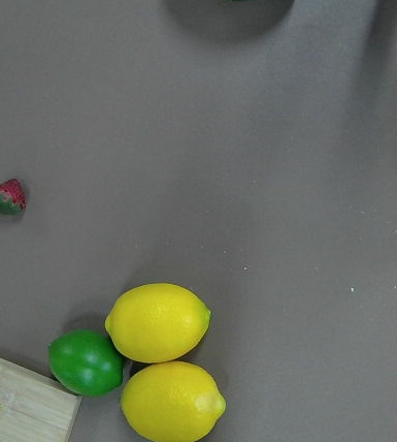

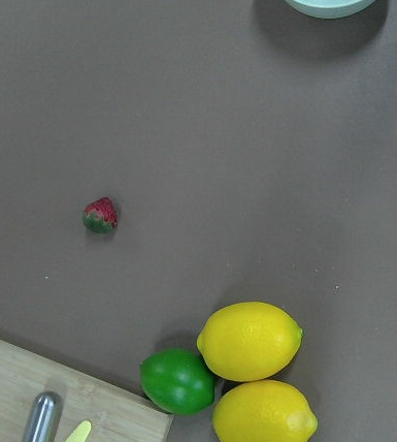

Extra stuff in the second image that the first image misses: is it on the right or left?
left
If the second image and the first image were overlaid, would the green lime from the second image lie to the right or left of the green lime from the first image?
right
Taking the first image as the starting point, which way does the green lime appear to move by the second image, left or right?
right
